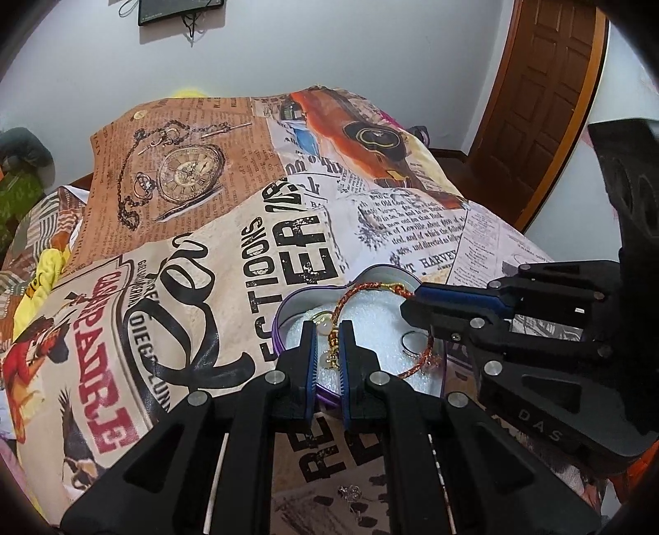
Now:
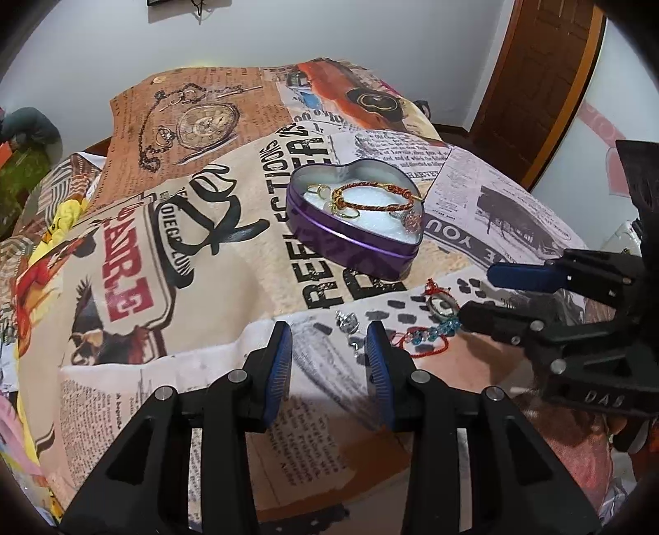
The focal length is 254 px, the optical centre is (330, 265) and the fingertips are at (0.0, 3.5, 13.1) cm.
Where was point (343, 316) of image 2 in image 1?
[344, 490]
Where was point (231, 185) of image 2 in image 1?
[209, 280]
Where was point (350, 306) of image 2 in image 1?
[352, 473]
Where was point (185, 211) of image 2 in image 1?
[157, 319]
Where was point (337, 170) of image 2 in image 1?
[338, 293]
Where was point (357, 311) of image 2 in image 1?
[360, 479]
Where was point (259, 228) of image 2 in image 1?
[243, 371]
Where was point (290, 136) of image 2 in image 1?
[278, 208]
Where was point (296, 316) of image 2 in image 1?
[294, 492]
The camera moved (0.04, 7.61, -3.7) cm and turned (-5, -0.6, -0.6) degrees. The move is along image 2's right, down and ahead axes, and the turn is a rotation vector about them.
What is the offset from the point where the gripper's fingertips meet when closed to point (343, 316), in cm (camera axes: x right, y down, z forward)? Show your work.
Same point in image 1: (344, 490)
Lens distortion: too large to triangulate
Depth by eye ≈ 14.0 cm
Right of the camera = (x - centre x) × depth / focal length = (343 - 330) × 14.0 / 254 = 0.7 cm
Down from the camera = (y - centre y) × depth / focal length = (316 - 265) × 14.0 / 254 = 2.8 cm
Offset = (right, down, depth) - fingertips = (0.7, 2.8, 14.0) - (0.0, 3.5, 13.1) = (0.7, -0.7, 0.9) cm
Is that point where the fingertips would close? maybe
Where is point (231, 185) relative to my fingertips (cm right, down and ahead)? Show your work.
Same point in image 1: (209, 280)
Lens distortion: too large to triangulate
Depth by eye ≈ 23.3 cm
Right of the camera ≈ -10.0 cm
Down from the camera ≈ -8.1 cm
Offset = (right, down, depth) - fingertips = (-10.0, -8.1, 23.3) - (0.0, 3.5, 13.1) = (-10.0, -11.6, 10.2) cm
Is that point where the fingertips would close? no
